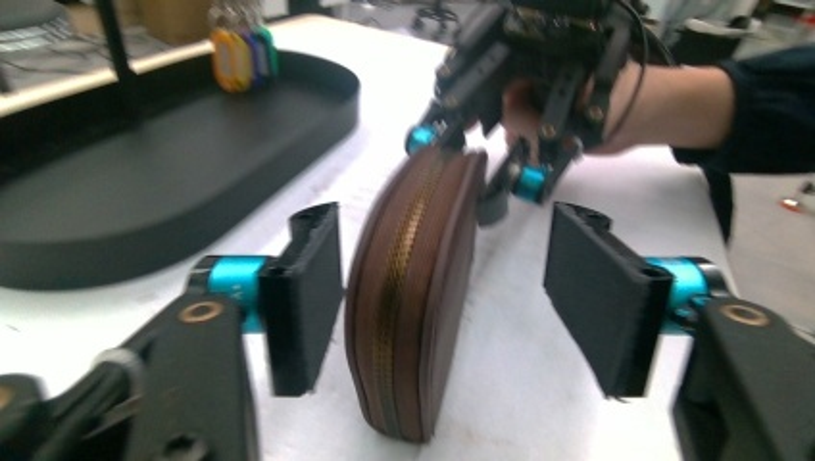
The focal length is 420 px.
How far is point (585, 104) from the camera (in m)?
0.200
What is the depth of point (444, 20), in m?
2.884
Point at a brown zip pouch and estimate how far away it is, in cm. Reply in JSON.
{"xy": [408, 279], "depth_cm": 11.1}
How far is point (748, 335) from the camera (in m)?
0.063
